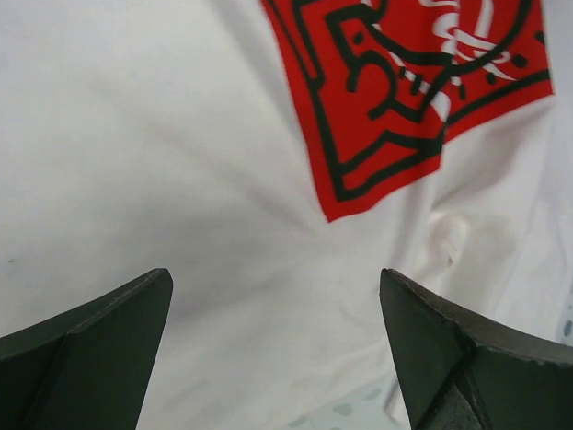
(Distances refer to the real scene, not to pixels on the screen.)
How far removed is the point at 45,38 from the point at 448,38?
0.228 meters

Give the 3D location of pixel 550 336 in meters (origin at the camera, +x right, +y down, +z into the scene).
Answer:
(0.240, 0.110, 0.316)

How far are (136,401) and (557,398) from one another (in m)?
0.114

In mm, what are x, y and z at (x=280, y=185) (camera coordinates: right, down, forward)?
(-4, -17, 203)

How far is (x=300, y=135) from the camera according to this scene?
0.670ft

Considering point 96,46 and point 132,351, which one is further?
point 96,46

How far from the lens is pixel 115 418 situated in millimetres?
101

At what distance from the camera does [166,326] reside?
0.621ft

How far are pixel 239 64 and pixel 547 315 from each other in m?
0.332

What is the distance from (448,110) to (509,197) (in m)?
0.093

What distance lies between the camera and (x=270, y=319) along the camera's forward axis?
211 mm

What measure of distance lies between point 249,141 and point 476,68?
0.174 meters

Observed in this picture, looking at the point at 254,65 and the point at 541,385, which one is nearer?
the point at 541,385

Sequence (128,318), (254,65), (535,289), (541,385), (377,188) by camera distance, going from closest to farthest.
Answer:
(541,385) → (128,318) → (254,65) → (377,188) → (535,289)

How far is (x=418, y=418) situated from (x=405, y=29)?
0.214m

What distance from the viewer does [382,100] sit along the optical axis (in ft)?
0.726

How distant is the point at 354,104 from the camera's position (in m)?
0.215

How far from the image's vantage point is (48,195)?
0.163 meters

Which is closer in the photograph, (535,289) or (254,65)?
(254,65)

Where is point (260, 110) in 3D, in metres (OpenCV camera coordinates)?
(-0.014, -0.057, 0.194)

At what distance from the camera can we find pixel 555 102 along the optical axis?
11.07 inches

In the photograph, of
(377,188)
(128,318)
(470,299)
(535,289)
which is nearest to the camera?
(128,318)

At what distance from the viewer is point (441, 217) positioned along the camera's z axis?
0.825ft
